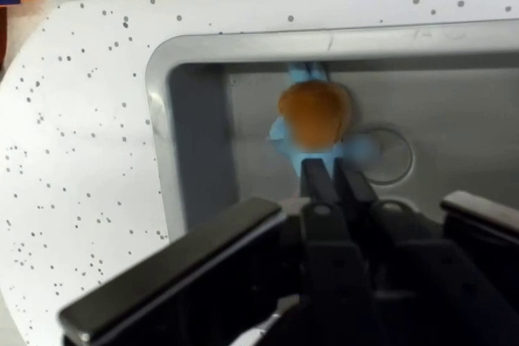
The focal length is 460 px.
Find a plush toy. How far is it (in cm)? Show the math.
Location: (310, 125)
Opposite edges: (274, 144), (350, 101)
Apparent size = sqrt((350 - 274)**2 + (144 - 101)**2) = 87 px
Physical size ~ 5.5 cm
Distance = focal length * physical size / apparent size = 460 * 5.5 / 87 = 29.1 cm
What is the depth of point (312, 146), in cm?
27.9
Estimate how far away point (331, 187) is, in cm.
14.1
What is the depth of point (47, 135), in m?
0.315
